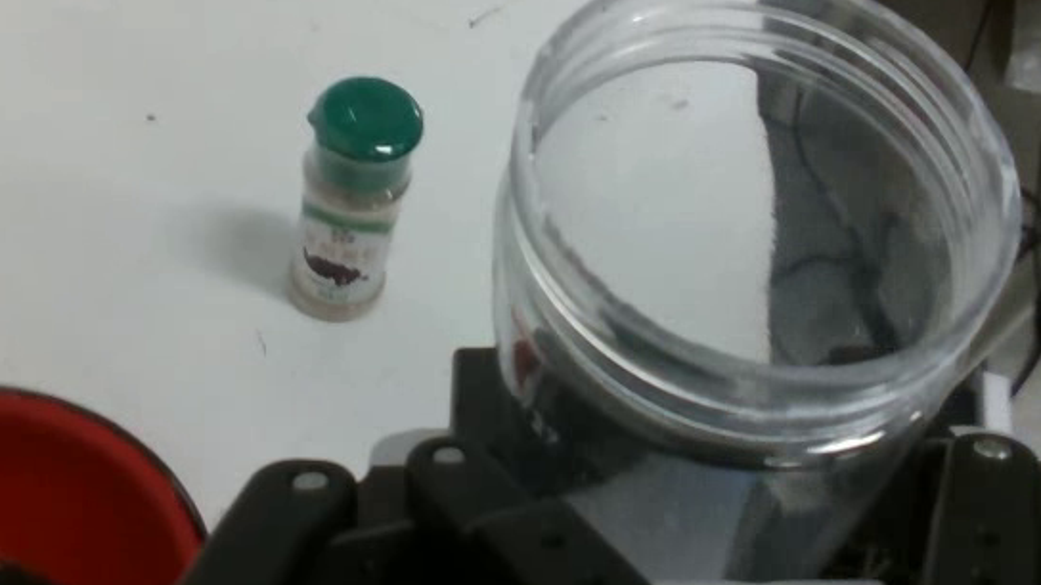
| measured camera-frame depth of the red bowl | 0.36 meters |
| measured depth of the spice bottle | 0.38 meters |
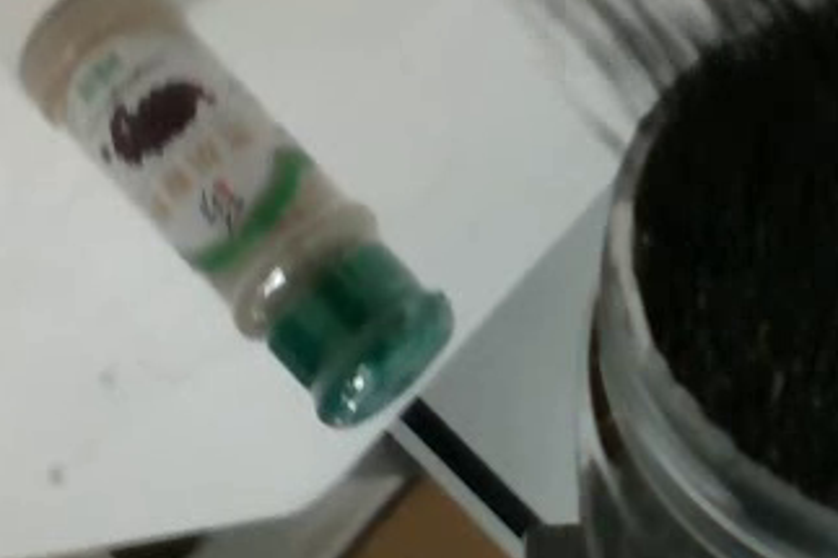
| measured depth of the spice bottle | 0.33 meters |
